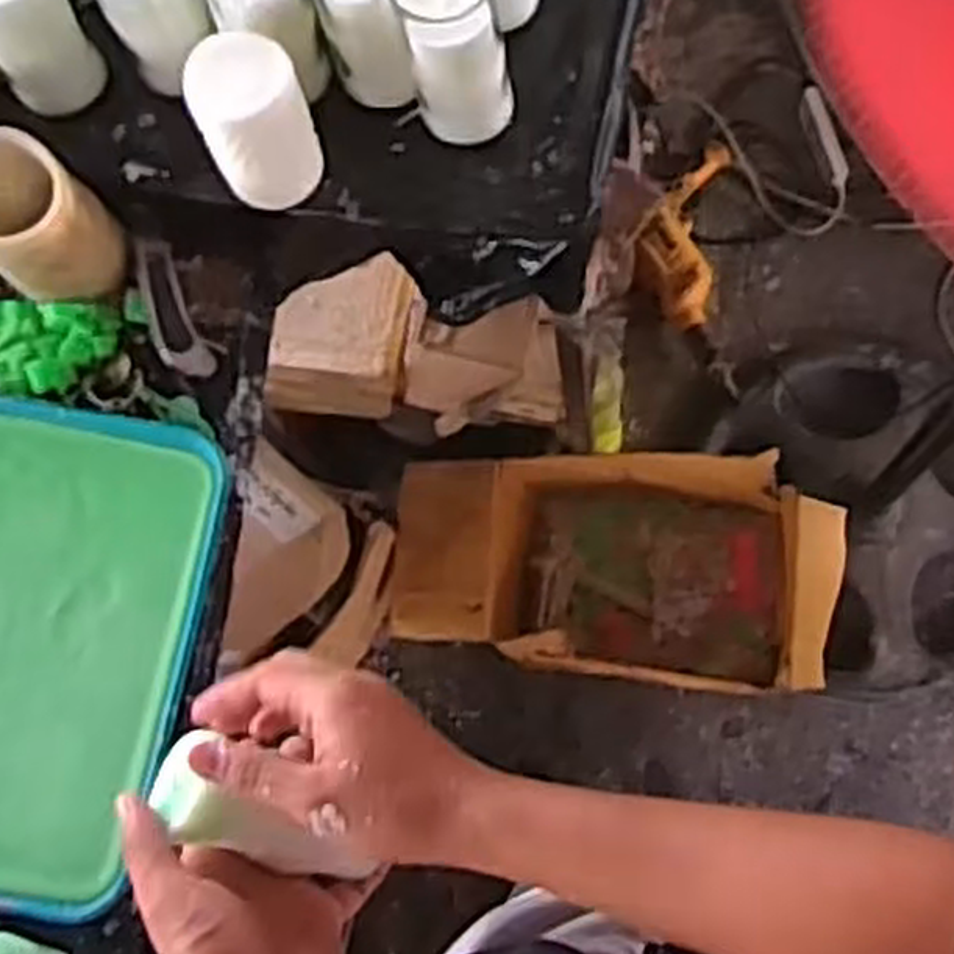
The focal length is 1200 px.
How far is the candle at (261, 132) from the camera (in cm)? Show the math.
Edge pixels: (218, 32), (285, 210)
Physical size ≈ 12.8 cm
Size in pixels = √((285 − 218)² + (210 − 32)²) = 190 px
Distance = focal length × physical size / size in pixels = 1200 × 12.8 / 190 = 80.8 cm
